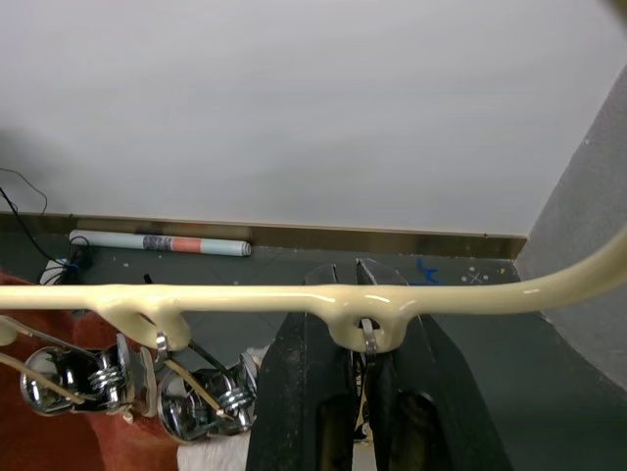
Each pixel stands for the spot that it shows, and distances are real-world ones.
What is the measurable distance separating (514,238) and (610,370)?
0.340 m

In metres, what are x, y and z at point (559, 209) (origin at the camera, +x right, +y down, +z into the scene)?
(0.543, -0.060, 0.843)

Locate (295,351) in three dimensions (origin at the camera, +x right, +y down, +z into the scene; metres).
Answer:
(-0.003, 0.020, 0.067)

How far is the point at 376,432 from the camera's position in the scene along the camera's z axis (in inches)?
2.65

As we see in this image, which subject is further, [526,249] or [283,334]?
[526,249]

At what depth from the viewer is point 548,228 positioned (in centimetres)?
88.4

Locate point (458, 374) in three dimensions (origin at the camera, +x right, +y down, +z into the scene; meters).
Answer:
(0.024, 0.023, 0.063)

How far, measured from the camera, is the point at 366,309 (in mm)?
64

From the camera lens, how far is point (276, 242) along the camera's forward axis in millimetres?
1108

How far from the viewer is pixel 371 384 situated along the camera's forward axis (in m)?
0.070

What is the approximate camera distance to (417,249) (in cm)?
104.7

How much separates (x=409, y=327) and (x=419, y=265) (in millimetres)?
1006

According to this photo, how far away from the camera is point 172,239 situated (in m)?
1.131

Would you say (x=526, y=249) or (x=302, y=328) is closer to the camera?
(x=302, y=328)

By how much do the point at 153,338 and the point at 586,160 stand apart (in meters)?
0.917

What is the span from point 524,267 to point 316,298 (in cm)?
107.3

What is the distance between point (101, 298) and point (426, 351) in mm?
57

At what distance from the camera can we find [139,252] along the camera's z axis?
1.157 metres

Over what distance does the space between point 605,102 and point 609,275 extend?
855mm

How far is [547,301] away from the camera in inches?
2.60

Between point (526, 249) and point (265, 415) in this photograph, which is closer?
point (265, 415)
